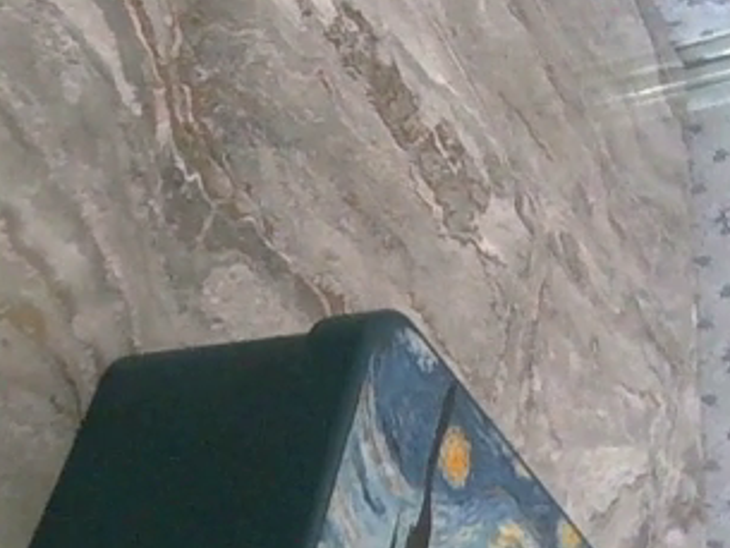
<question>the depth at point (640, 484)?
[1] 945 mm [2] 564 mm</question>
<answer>[2]</answer>
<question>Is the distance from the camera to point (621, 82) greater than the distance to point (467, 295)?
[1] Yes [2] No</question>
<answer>[1]</answer>
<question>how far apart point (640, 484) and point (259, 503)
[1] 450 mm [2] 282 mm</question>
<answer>[1]</answer>
